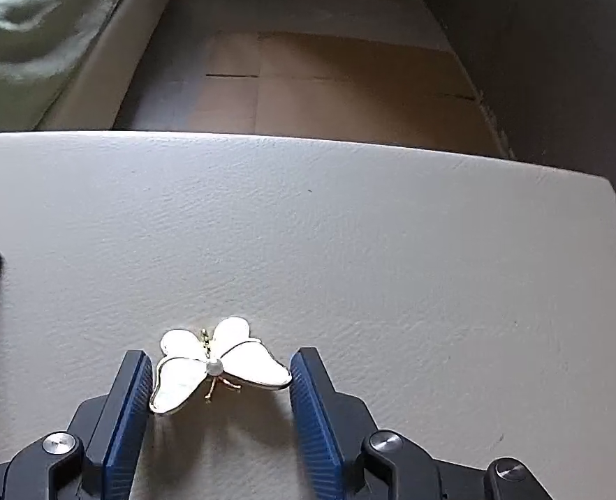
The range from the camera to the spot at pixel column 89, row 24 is 0.512 m.
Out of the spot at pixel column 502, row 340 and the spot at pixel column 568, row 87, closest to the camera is the spot at pixel column 502, row 340.
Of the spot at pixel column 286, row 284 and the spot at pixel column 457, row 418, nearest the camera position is the spot at pixel column 457, row 418.
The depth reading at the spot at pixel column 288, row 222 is 0.160 m.
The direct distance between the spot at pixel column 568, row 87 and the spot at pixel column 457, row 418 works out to 0.754 m.
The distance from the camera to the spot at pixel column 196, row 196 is 0.163 m.
